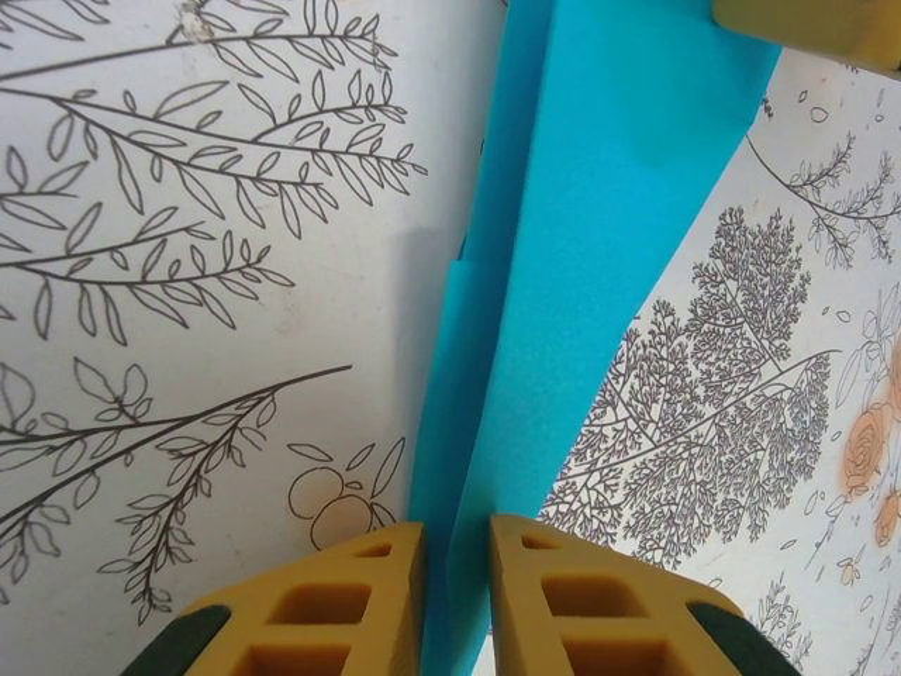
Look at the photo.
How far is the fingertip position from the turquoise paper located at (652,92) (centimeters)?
8.8

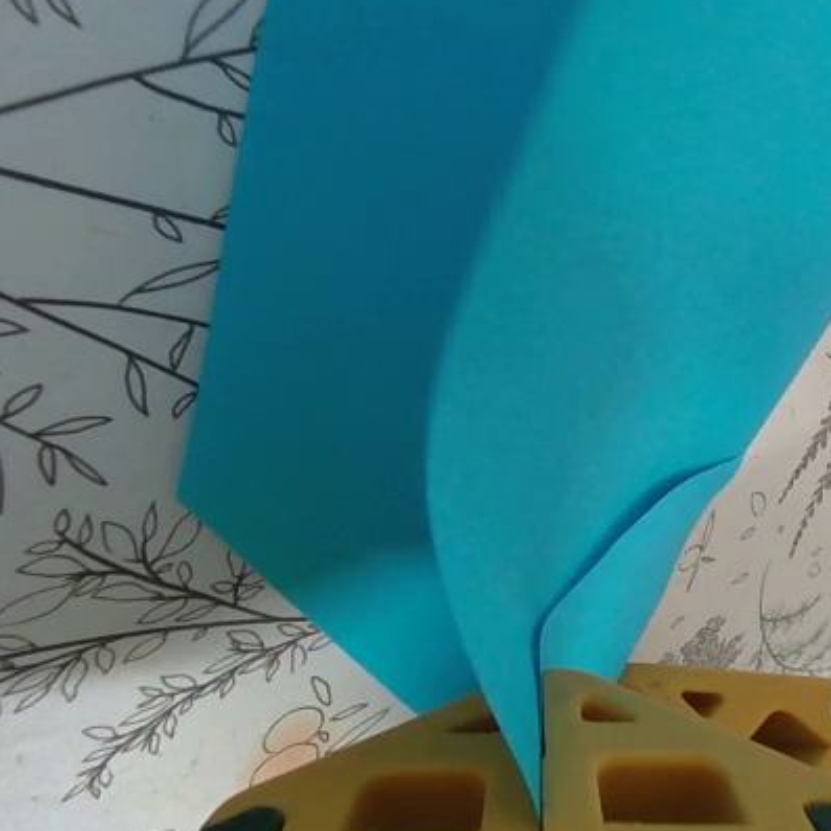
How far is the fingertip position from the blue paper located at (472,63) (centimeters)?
6.9

